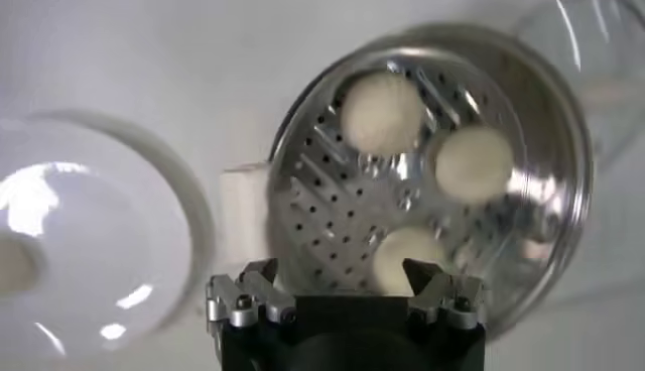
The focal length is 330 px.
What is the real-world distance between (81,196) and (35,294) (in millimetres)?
157

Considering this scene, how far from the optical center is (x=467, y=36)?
249 millimetres

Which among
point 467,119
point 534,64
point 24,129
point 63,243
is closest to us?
point 534,64

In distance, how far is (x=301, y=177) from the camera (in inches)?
12.99

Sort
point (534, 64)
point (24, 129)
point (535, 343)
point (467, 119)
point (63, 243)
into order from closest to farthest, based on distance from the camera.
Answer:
point (534, 64)
point (467, 119)
point (24, 129)
point (63, 243)
point (535, 343)

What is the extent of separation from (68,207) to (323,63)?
1.262 ft

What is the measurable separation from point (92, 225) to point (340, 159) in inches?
13.90

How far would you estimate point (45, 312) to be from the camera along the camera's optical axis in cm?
45.4

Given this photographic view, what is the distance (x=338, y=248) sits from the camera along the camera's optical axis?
355 millimetres

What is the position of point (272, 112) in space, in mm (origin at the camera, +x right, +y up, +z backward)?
(-72, 100, -445)

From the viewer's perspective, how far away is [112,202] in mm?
433

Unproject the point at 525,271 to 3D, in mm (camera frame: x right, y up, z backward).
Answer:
(204, -86, -335)

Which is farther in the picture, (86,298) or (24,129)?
(86,298)

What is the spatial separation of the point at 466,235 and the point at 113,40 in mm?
473

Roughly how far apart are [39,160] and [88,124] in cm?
7.5

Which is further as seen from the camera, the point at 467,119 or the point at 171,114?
the point at 171,114

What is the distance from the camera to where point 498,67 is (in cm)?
28.9

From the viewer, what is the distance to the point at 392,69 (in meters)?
0.308

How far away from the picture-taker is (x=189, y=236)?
45.0cm

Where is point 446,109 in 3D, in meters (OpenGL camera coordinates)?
(0.123, 0.079, -0.335)

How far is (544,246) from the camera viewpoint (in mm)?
333

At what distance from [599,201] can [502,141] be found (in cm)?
40.1

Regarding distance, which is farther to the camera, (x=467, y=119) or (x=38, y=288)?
(x=38, y=288)
